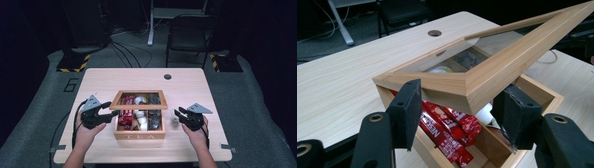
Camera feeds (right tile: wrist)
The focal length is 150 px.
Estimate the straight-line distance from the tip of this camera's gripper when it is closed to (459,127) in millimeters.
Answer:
107

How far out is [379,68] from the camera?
397 millimetres

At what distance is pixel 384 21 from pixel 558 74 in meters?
1.12

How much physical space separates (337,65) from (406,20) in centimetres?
87.1

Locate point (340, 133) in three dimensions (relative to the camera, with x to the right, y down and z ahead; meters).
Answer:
(-0.188, 0.088, 0.270)

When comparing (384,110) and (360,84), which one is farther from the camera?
(360,84)

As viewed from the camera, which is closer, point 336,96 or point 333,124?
point 333,124

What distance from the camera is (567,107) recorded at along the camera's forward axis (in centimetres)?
33.6

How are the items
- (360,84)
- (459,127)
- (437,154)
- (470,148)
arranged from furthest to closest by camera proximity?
(360,84) > (470,148) > (459,127) > (437,154)

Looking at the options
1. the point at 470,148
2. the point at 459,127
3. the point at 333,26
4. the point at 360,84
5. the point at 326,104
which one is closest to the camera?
the point at 459,127

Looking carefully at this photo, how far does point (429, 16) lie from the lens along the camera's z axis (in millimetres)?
1239

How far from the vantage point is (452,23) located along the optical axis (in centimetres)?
60.6

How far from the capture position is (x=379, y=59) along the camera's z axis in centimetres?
42.2

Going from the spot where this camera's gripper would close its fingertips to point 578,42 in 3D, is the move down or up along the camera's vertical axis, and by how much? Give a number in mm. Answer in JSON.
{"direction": "up", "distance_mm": 78}

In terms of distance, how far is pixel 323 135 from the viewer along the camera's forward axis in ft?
0.87

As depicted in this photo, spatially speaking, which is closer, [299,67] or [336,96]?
[336,96]

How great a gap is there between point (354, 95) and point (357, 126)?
0.08 metres

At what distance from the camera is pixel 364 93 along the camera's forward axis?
336 mm

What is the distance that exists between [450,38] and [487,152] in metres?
0.40

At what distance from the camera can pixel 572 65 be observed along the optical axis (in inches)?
17.56

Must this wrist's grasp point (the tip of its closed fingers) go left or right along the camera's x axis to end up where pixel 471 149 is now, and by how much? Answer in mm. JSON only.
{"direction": "right", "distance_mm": 33}

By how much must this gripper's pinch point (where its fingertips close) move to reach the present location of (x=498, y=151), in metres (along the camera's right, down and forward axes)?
(0.064, 0.085, 0.095)

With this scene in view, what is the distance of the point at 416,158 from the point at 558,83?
1.265 feet

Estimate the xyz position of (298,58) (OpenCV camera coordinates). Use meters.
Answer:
(-1.338, -0.226, 1.371)

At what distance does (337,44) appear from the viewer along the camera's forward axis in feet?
5.10

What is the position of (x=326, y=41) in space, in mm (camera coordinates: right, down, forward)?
(-1261, -448, 1590)

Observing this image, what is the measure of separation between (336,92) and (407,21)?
965mm
